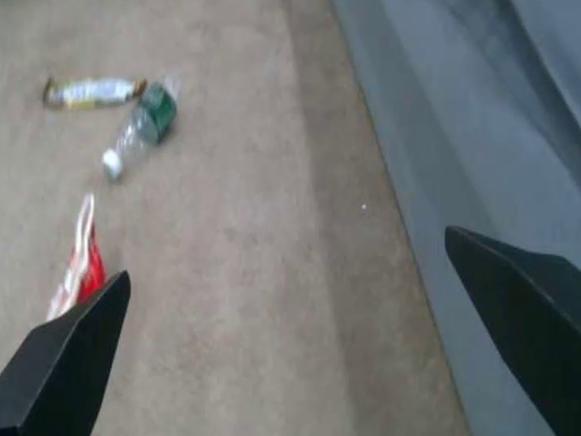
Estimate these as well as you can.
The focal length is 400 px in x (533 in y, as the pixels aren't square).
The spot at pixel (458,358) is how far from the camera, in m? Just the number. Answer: 0.440
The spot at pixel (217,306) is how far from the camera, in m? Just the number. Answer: 0.498
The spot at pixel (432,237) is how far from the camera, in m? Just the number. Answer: 0.480
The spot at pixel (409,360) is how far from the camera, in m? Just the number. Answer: 0.470
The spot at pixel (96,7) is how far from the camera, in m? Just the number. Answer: 0.974
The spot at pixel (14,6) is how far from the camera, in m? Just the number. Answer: 0.970
